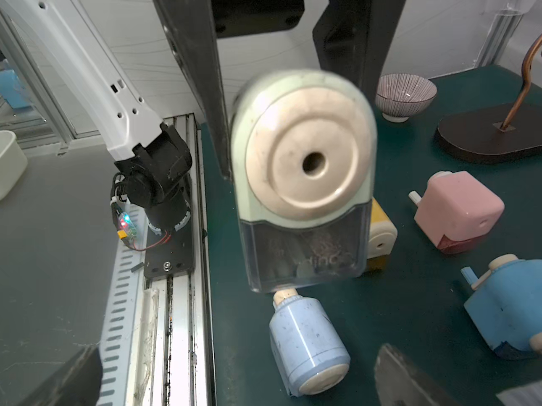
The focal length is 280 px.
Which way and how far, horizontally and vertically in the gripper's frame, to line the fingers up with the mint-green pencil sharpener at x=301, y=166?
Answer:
2.1 cm right; 5.6 cm up
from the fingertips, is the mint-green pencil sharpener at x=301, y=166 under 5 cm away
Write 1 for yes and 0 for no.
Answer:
0
